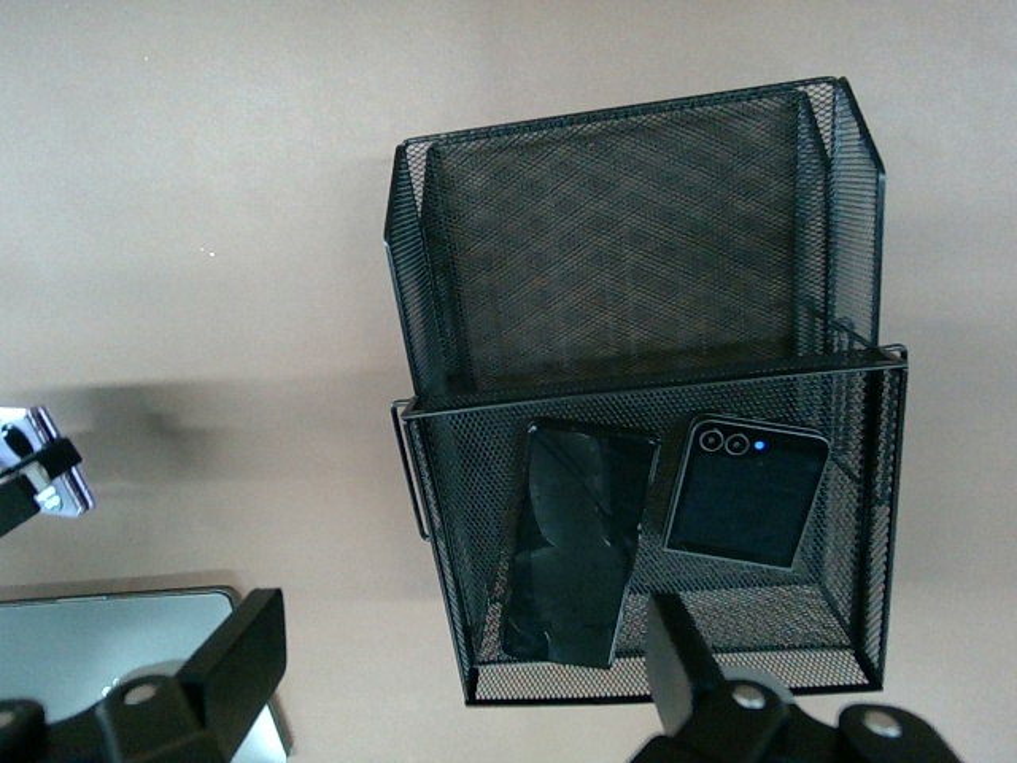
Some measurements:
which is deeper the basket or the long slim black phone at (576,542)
The basket.

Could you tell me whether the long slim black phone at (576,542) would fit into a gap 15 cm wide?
Yes.

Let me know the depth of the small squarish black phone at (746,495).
~32.7 cm.

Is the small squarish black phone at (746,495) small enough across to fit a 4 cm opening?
No.

